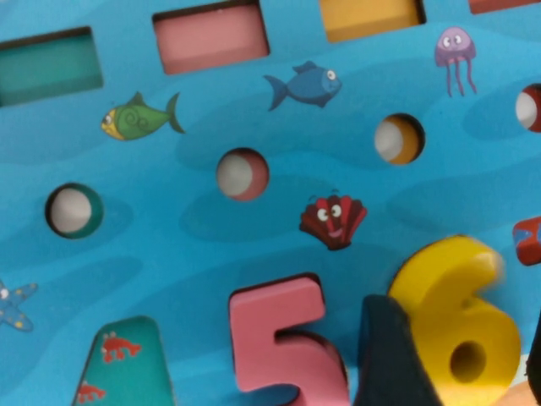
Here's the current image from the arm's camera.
How distant is point column 511, row 269 from point column 190, row 336? Answer in cm. Answer: 8 cm
i need the depth for point column 511, row 269
Answer in cm. Answer: 13 cm
I need to know if point column 423, row 41 is closer than 17 cm to the camera. Answer: yes
Guess how far point column 504, row 172 is from the lens. Answer in cm. Answer: 13 cm
Depth to point column 190, row 336, please. Answer in cm. Answer: 12 cm
From the camera, how far is point column 203, row 181? Answer in cm. Answer: 12 cm
Can you tell how far point column 35, row 244 is from the camera? Answer in cm. Answer: 11 cm
How far from point column 504, row 172 is point column 423, row 41? Answer in cm. Answer: 4 cm
